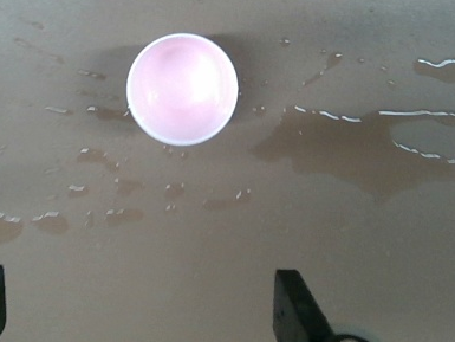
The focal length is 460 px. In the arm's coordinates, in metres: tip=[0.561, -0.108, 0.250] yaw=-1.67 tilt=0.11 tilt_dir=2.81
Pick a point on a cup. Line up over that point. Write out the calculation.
Cup: pixel (182, 89)
Where the gripper would land: (164, 137)
Gap right in the image ≈ 0.017 m
Gap up in the image ≈ 0.044 m
Image right, in the arm's axes = (cos(yaw), sin(yaw)) = (cos(-1.67), sin(-1.67)) = (-0.099, -0.995)
Image up, in the arm's axes = (-sin(yaw), cos(yaw)) = (0.995, -0.099)
Move = gap right × image right + gap up × image up = 0.017 × (-0.099, -0.995) + 0.044 × (0.995, -0.099) = (0.042, -0.021) m
New position = tip + move = (0.561, -0.108) + (0.042, -0.021) = (0.603, -0.129) m
Length of the move = √(0.042² + (-0.021)²) = 0.047 m
Lined up before the move (within 0.02 m)? 0.047 ≥ 0.02, so no
